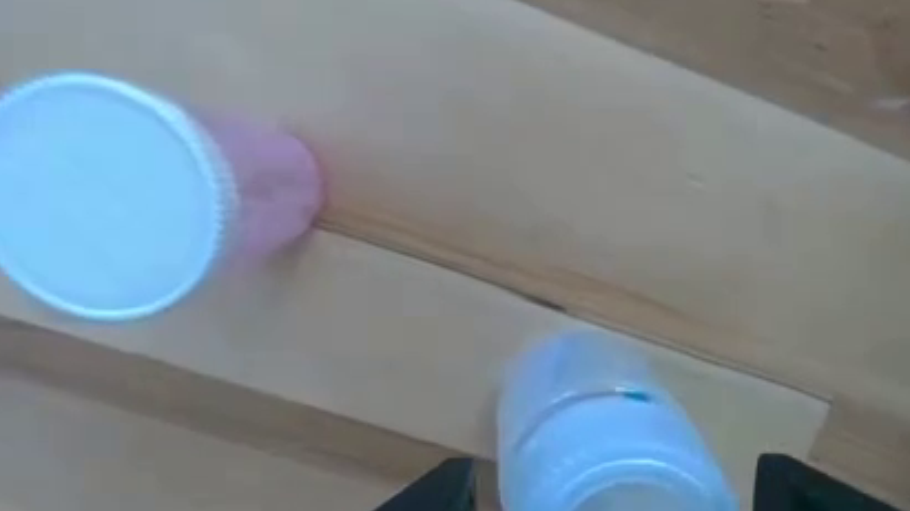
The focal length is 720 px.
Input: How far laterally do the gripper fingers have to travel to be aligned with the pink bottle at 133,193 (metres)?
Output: Left 0.057 metres.
